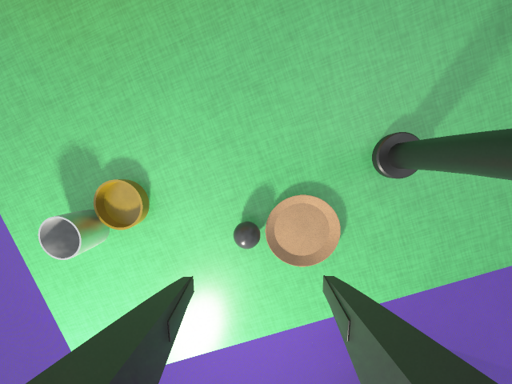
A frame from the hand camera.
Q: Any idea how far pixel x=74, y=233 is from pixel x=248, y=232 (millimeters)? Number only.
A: 408
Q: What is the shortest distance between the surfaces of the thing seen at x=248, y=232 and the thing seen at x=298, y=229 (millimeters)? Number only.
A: 12
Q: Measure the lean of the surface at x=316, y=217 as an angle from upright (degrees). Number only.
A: 90
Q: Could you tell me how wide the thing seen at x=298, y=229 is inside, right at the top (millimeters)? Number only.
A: 154
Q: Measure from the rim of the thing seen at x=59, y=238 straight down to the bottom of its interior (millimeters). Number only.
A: 69
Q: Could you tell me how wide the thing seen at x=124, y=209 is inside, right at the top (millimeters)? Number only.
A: 99
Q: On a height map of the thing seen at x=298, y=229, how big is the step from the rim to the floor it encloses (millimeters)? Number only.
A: 12
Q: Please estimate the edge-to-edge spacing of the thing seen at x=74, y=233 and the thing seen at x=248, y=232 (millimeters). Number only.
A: 291
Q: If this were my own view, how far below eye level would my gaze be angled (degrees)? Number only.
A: 82
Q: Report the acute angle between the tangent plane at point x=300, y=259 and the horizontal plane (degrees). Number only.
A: 31
